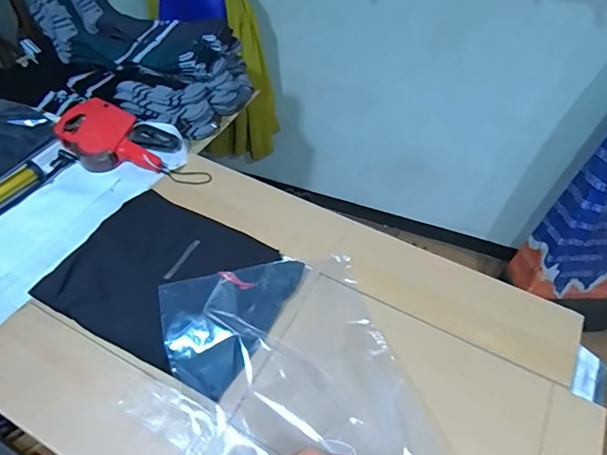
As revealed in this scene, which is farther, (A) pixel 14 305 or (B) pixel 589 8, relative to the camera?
(B) pixel 589 8

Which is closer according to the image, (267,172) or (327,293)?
(327,293)

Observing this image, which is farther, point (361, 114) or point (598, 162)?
point (361, 114)

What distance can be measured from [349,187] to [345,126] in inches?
11.30

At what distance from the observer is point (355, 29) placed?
64.18 inches

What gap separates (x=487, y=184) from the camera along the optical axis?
1.775 meters

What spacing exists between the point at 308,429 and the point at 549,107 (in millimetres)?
1490

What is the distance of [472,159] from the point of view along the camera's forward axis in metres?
1.778

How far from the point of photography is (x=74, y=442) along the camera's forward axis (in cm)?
56.0

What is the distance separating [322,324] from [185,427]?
0.222 metres

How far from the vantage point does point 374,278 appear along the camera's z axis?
2.484ft

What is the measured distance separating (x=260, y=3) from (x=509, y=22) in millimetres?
920

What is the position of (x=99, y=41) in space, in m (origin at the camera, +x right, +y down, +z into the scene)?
(-0.531, -0.487, 1.180)

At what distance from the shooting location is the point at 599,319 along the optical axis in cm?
163.8

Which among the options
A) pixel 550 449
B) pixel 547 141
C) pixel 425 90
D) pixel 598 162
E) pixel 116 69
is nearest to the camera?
pixel 550 449

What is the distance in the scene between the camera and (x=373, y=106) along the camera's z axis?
1.845m

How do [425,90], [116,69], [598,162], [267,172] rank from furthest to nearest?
1. [267,172]
2. [425,90]
3. [598,162]
4. [116,69]

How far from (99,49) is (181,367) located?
3.143 ft

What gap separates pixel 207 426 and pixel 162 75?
2.795 feet

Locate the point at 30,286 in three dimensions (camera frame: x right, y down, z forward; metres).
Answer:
(-0.411, 0.089, 0.687)

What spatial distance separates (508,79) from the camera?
61.14 inches

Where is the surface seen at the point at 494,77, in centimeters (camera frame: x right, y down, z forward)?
(69.4, -54.6, 156.8)

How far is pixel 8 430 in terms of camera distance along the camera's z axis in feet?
2.643
